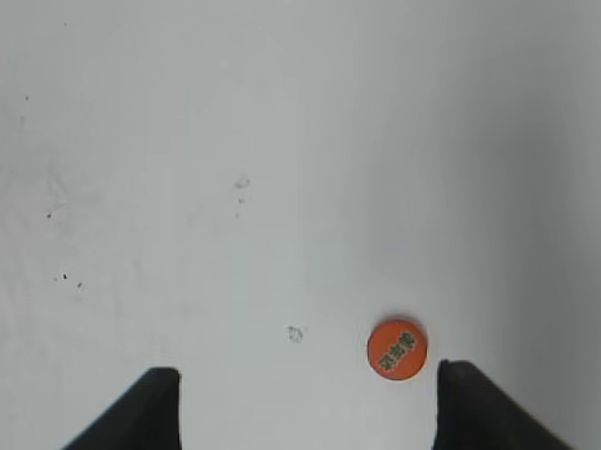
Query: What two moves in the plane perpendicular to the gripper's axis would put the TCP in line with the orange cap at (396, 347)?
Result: right by 1.8 in, then down by 3.2 in
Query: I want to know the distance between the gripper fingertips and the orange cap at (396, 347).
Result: 7.4 in
